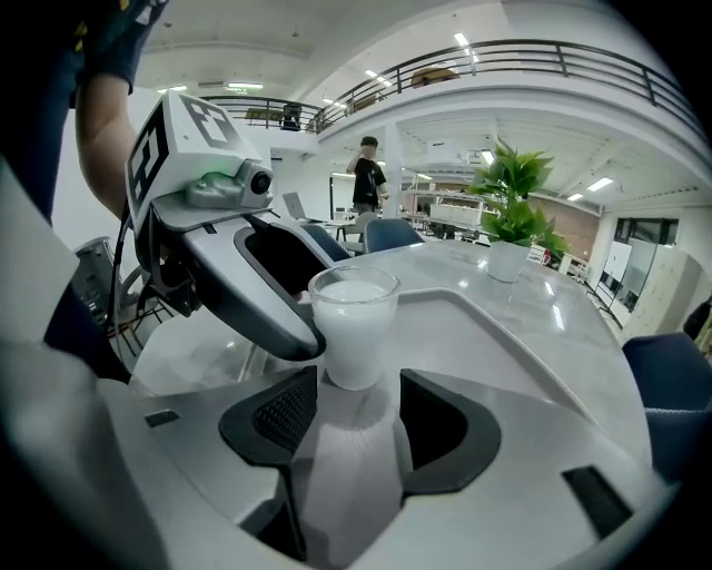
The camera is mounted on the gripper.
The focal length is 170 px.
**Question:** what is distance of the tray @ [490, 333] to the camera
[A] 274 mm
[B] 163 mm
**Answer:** B

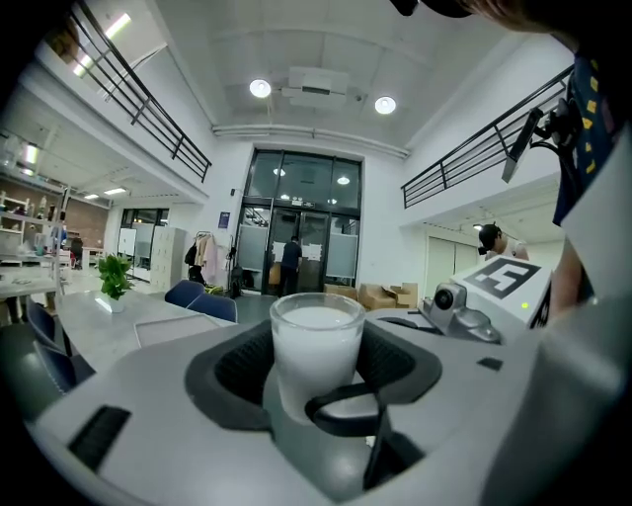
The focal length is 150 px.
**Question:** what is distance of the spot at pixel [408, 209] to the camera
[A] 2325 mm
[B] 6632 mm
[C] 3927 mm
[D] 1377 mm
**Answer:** C

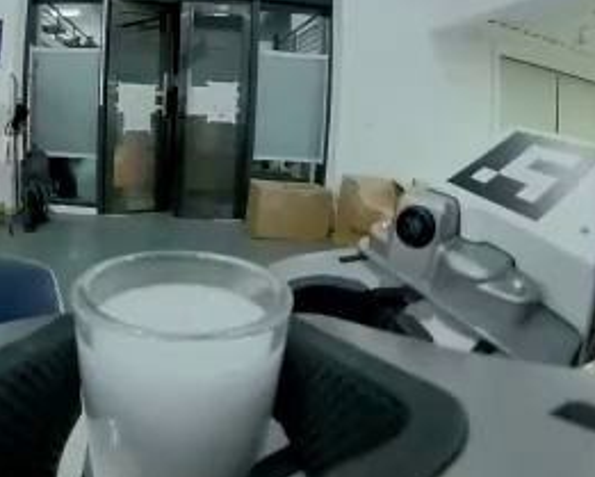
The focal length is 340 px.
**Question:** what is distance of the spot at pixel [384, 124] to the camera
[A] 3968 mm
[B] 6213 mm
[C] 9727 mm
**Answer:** A

